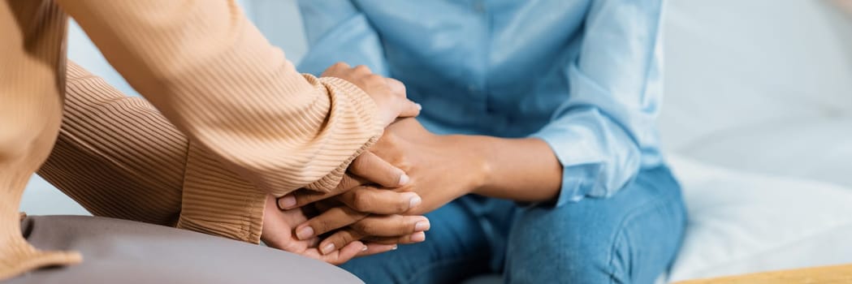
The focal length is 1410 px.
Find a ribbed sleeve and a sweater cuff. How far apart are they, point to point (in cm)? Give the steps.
Ribbed sleeve: at (144, 166), depth ≈ 129.4 cm
Sweater cuff: at (361, 112), depth ≈ 131.1 cm
Gap in the image plane ≈ 20.4 cm
Depth gap = 131.1 − 129.4 = 1.7 cm
Straight-line distance = √(gap in the image plane² + depth gap²) = √(20.4² + 1.7²) = 20.5 cm
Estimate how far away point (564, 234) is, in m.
1.483
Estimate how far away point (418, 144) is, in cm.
143.3
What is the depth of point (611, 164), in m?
1.521
